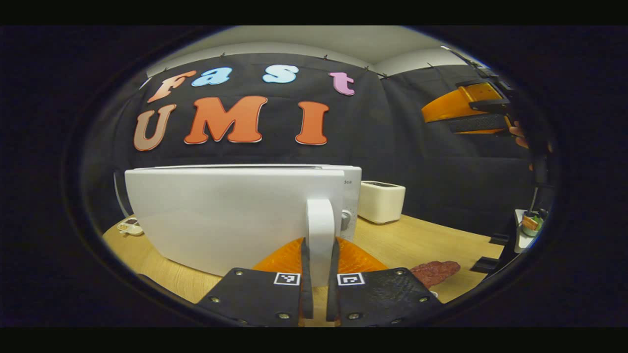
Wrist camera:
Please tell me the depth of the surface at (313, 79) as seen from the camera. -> 73.5cm.
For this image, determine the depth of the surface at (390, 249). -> 28.1cm.
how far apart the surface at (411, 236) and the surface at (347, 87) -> 94.8cm.
